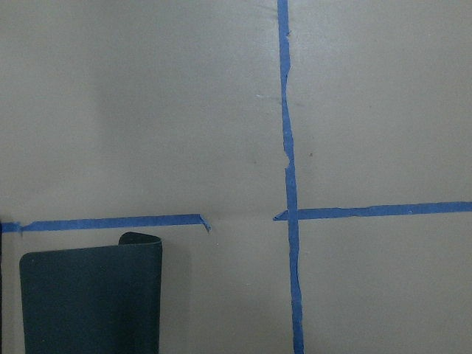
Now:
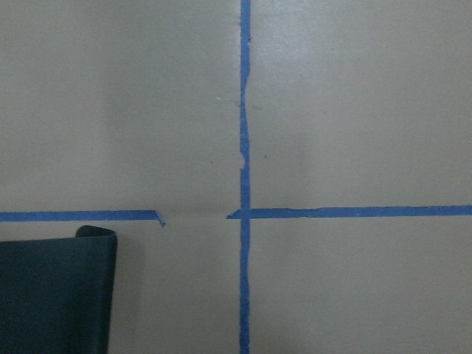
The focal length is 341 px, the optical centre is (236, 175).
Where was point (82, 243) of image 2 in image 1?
[127, 250]
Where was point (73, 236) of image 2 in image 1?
[117, 243]
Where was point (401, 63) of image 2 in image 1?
[448, 51]
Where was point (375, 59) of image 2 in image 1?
[421, 48]
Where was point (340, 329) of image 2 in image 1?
[397, 330]
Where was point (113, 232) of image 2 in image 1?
[158, 238]
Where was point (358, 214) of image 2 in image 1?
[410, 211]
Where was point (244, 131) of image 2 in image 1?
[287, 129]
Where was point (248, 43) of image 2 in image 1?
[286, 37]
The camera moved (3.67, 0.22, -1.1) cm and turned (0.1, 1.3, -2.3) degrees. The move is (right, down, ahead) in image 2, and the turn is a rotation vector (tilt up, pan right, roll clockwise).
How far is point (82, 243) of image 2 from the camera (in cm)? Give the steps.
Same point in image 1: (127, 250)
Lens distortion: small
Corrected for the turn = (127, 250) rotated by (-0.1, -1.3, 2.3) degrees = (115, 247)
Shift in x = 115 - 82 = 33 px
Pixels from centre = 115 - 236 = -121 px
Depth = (focal length * move right - pixels from centre * move ahead) / shift = (341 * 3.67 - (-121) * (-1.1)) / 33 = (1251.47 - 133.1) / 33 = 1118.37 / 33 = 33.9 cm
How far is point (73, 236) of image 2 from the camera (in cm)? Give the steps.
Same point in image 1: (117, 243)
Lens distortion: small
Corrected for the turn = (117, 243) rotated by (-0.1, -1.3, 2.3) degrees = (106, 239)
Shift in x = 106 - 73 = 33 px
Pixels from centre = 106 - 236 = -130 px
Depth = (focal length * move right - pixels from centre * move ahead) / shift = (341 * 3.67 - (-130) * (-1.1)) / 33 = (1251.47 - 143) / 33 = 1108.47 / 33 = 33.6 cm
